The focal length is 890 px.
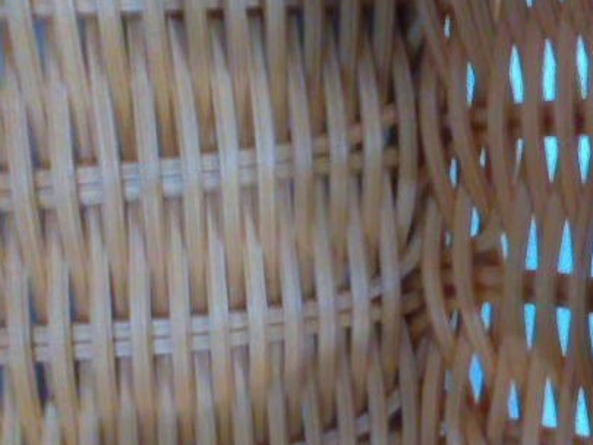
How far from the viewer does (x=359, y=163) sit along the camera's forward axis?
139mm

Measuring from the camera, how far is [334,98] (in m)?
0.137

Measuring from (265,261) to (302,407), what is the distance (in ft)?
0.081

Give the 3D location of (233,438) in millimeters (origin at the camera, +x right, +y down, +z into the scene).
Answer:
(-10, 34, 144)

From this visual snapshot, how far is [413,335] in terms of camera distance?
0.146 m

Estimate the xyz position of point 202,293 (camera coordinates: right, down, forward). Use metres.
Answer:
(-0.014, 0.011, 0.141)

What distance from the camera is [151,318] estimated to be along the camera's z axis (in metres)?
0.141

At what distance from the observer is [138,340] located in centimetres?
14.1

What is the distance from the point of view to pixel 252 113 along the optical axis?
0.136 meters

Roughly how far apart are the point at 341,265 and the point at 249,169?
21 mm

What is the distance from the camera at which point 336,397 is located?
5.71 inches

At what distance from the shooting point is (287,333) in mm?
142

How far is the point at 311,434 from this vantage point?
145 mm

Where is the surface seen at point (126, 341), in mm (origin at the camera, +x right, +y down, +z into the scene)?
(-26, 18, 141)
